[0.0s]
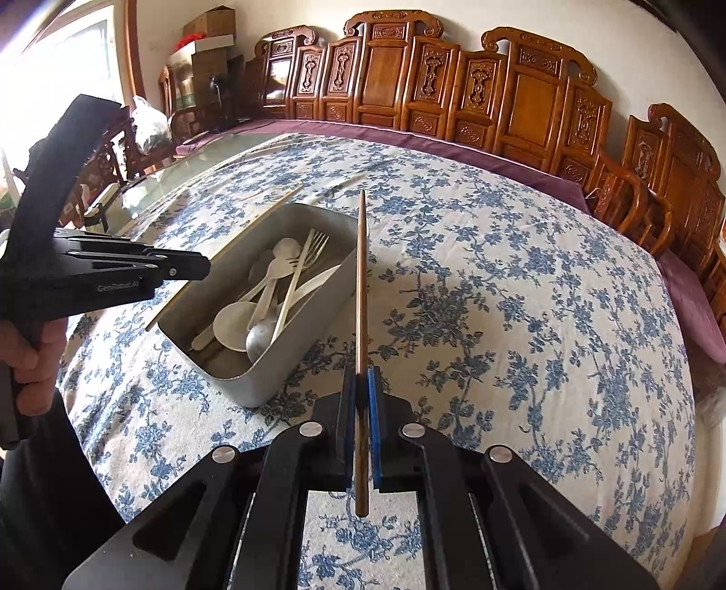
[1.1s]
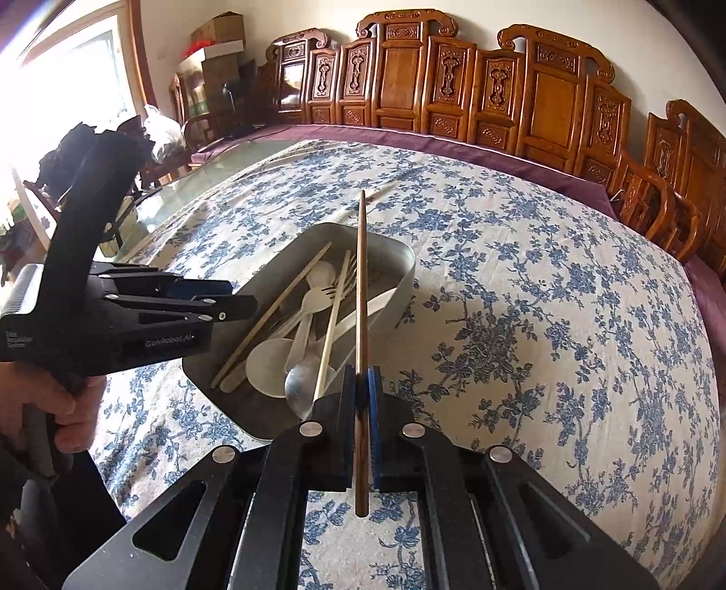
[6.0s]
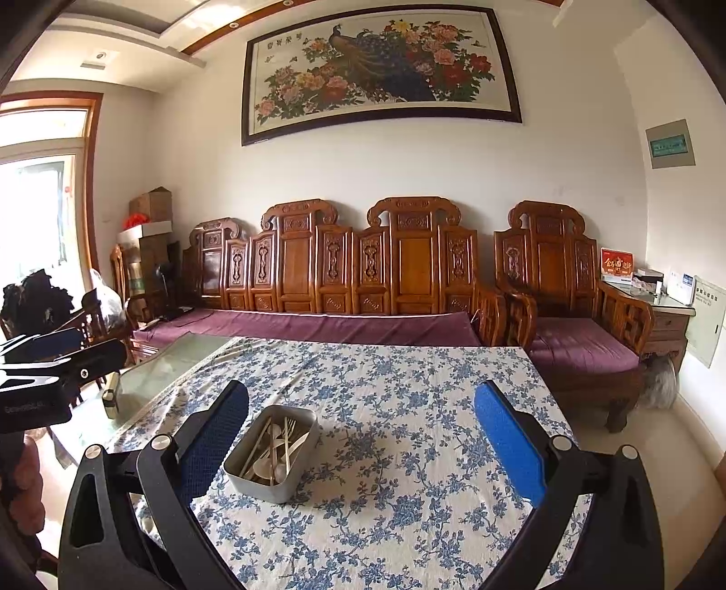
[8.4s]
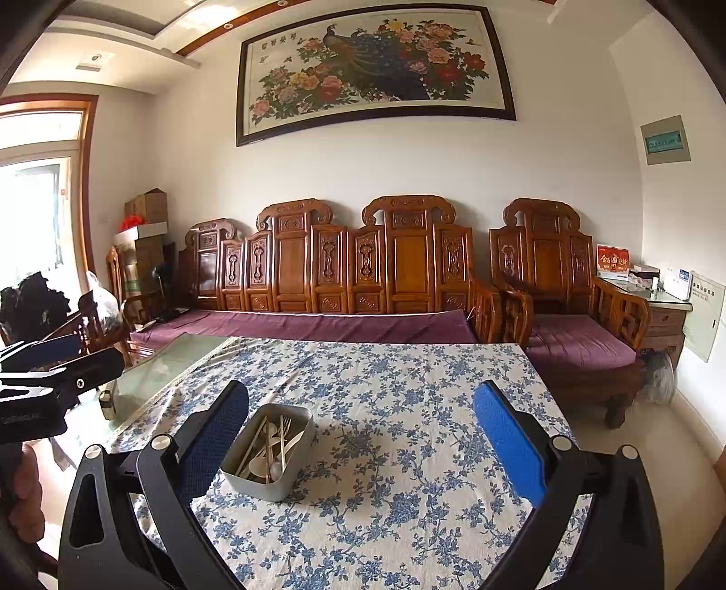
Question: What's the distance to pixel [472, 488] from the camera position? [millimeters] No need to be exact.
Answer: Roughly 365 millimetres.

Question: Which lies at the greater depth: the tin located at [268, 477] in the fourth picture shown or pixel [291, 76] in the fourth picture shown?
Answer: Pixel [291, 76] in the fourth picture shown.

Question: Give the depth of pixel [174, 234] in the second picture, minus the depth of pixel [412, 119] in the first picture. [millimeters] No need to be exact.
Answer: -671 millimetres.

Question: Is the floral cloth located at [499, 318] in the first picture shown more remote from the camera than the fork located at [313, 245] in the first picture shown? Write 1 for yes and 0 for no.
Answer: 0

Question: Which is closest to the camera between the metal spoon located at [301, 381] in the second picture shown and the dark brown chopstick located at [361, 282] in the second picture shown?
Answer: The dark brown chopstick.

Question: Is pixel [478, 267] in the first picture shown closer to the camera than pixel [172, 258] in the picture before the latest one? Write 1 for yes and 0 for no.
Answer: 1

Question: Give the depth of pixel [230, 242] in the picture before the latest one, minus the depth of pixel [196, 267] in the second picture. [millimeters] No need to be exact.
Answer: 1421 millimetres.

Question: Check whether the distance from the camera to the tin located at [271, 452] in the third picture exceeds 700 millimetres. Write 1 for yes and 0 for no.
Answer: 0

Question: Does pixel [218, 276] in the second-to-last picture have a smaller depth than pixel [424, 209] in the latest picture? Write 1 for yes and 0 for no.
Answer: 0

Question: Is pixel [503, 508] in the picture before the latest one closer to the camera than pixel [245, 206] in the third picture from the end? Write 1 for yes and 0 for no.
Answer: 1

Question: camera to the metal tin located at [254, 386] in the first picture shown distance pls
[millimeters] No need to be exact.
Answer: Roughly 182 millimetres.

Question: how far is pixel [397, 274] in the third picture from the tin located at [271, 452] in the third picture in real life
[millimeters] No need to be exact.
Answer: Roughly 1218 millimetres.

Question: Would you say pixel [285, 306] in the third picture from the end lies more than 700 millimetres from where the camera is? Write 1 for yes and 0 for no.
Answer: 0

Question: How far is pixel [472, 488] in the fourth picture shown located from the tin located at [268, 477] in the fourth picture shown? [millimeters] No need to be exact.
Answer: Roughly 341 millimetres.

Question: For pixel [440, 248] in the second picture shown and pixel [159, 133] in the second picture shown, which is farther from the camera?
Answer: Pixel [159, 133] in the second picture shown.

